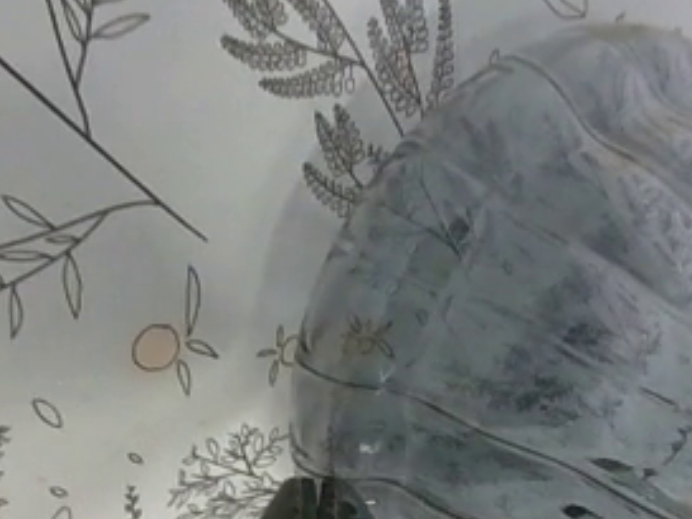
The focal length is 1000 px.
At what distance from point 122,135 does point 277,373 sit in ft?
0.179

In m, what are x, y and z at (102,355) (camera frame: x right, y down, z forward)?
(-0.036, 0.014, 0.147)

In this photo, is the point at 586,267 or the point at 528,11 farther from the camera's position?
the point at 528,11

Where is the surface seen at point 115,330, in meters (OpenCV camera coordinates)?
(-0.034, 0.011, 0.146)

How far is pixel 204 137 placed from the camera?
0.468ft

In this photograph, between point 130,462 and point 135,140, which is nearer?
point 135,140

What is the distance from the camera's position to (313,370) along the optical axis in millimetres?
163

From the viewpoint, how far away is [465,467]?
13.7cm

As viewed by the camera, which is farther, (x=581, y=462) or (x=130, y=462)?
(x=130, y=462)

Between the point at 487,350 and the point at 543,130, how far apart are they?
0.114ft

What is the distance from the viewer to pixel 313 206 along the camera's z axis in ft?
0.529

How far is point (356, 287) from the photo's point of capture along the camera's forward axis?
156mm

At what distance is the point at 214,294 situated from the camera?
0.508 feet

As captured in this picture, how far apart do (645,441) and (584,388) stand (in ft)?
0.036

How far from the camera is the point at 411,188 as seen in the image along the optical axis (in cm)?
15.5

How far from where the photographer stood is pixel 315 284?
6.60 inches

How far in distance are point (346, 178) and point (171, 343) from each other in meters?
0.039

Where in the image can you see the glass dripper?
(594, 340)
